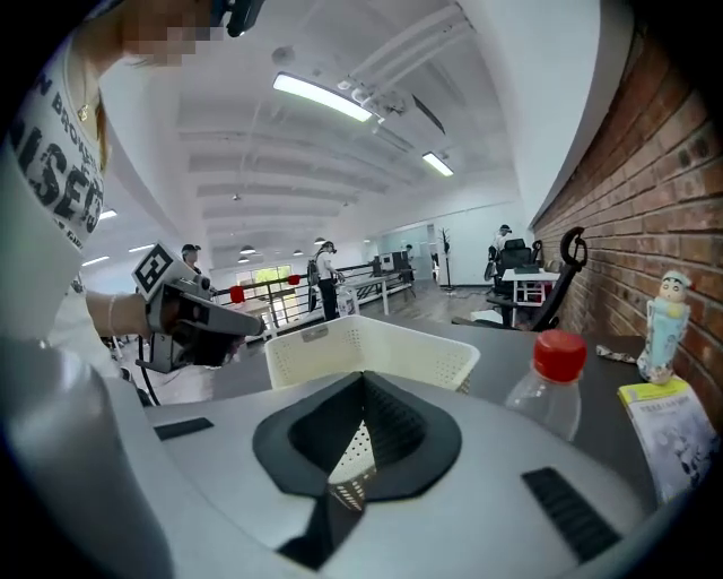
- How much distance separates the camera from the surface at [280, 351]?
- Estimated at 374 millimetres.
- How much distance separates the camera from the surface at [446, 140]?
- Estimated at 2327 millimetres.
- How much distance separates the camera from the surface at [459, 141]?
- Estimated at 2352 millimetres.
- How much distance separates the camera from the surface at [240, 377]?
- Estimated at 450 millimetres.
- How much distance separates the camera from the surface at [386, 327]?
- Estimated at 378 millimetres.
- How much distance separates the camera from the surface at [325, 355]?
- Estimated at 437 millimetres.
